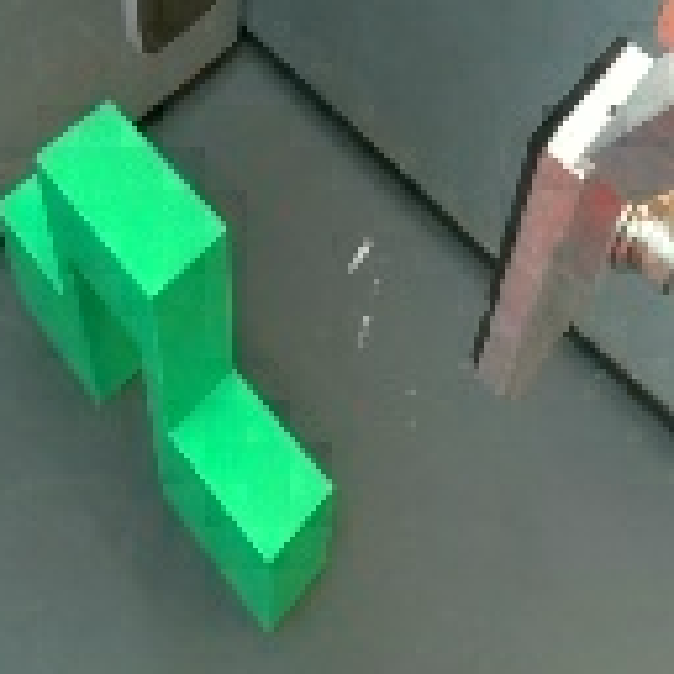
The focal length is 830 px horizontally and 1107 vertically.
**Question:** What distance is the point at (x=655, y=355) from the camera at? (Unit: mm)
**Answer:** 343 millimeters

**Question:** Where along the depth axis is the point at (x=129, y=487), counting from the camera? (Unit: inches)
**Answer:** 12.4 inches

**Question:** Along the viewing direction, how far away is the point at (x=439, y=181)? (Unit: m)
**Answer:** 0.384 meters

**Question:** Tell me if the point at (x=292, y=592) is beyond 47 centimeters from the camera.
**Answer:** No

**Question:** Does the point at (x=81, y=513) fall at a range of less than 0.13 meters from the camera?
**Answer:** No

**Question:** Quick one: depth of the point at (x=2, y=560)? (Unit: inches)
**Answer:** 11.7 inches

